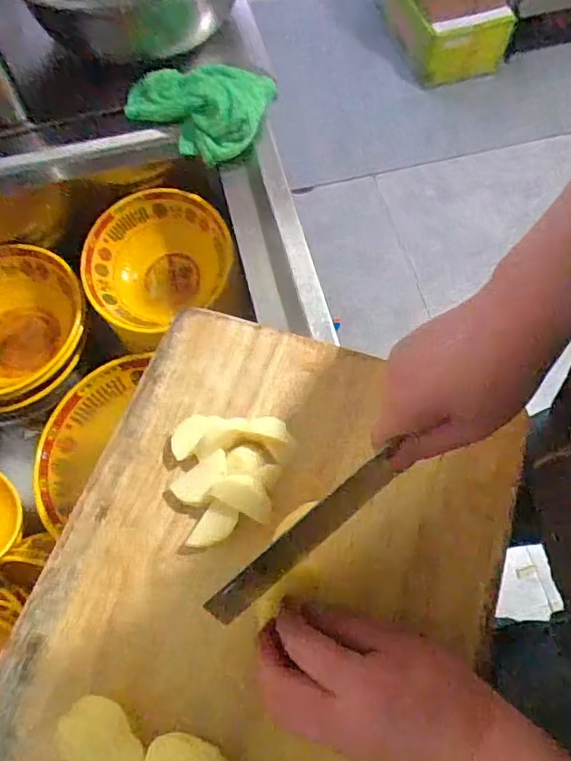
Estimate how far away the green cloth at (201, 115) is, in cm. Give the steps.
Endpoints: (124, 108), (269, 108)
True span: about 16.4 cm
Apparent span = 269 - 124 = 145 px
Focal length: about 570 px
Depth = focal length * true span / apparent span = 570 * 16.4 / 145 = 64.5 cm
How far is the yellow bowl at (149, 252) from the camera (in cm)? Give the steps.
Endpoints: (80, 261), (236, 261)
True span: about 18.4 cm
Apparent span = 236 - 80 = 156 px
Depth = focal length * true span / apparent span = 570 * 18.4 / 156 = 67.2 cm
